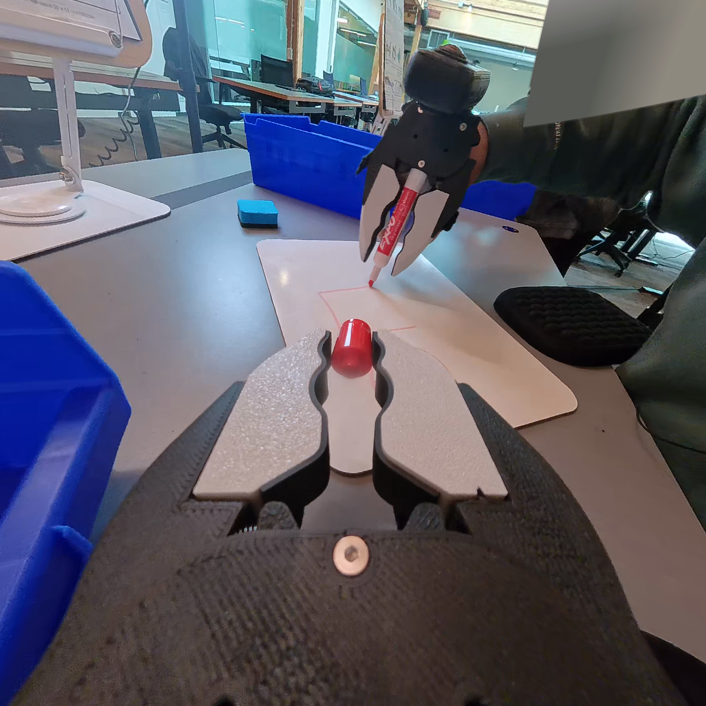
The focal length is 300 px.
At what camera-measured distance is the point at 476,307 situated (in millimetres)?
345

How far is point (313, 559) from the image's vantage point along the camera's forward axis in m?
0.049

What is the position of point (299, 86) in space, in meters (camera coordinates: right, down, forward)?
(-0.683, -3.419, 3.807)

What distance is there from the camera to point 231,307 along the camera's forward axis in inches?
10.57

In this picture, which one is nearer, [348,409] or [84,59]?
[348,409]

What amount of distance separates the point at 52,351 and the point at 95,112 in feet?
15.487

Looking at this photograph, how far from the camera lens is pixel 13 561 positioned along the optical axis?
8.3 cm

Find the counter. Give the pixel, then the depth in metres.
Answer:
(191, 305), 0.260 metres

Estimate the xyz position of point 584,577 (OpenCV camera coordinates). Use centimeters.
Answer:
(4.0, 3.9, 5.1)

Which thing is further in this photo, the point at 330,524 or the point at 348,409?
the point at 348,409

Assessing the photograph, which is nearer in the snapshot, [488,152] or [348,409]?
[348,409]

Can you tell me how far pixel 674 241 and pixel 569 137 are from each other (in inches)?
201.37

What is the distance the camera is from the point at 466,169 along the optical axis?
0.271 metres

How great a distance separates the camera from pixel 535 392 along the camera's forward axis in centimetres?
25.1

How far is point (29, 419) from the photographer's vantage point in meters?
0.130

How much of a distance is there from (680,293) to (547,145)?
7.54 inches

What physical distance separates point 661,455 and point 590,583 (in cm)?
26.6

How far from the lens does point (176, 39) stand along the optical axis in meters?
2.886
